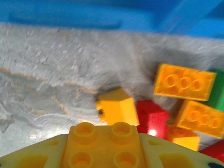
distance from the orange-yellow brick located at <103, 148> to the spot at <52, 104>: 0.127 m
the orange-yellow brick located at <103, 148>/the blue tray located at <65, 13> farther from lens: The blue tray
the spot at <35, 74> depth estimate: 0.180 m
camera range to the spot at <121, 126>: 0.088 m
the spot at <99, 120> z-depth: 0.211 m
farther target (the spot at <165, 104>, the spot at <52, 104>): The spot at <165, 104>
est. distance the blue tray located at <65, 13> to the spot at <99, 120>: 0.126 m
